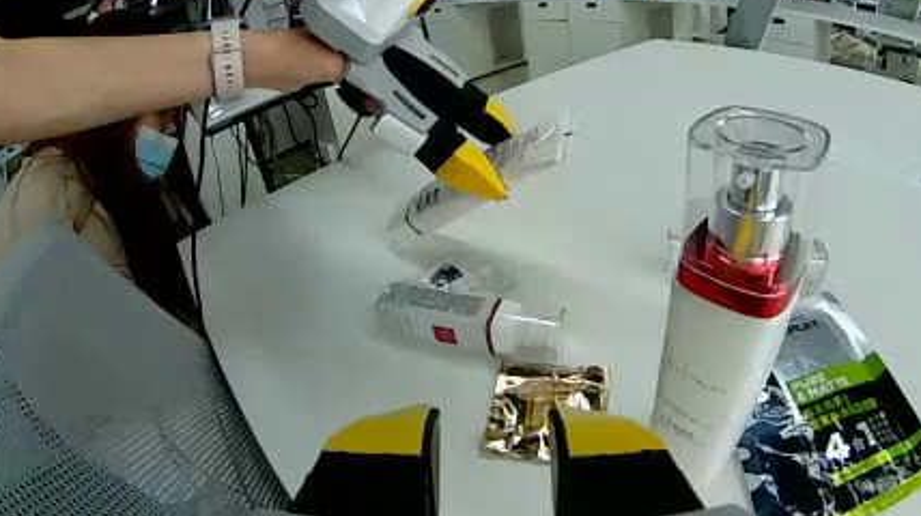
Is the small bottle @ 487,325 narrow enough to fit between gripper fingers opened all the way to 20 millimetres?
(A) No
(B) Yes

A

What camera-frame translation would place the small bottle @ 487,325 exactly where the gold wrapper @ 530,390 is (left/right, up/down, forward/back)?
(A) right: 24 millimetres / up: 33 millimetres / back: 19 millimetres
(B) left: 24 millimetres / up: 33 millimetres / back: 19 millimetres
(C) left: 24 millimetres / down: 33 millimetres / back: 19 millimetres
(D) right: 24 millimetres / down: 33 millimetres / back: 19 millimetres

D

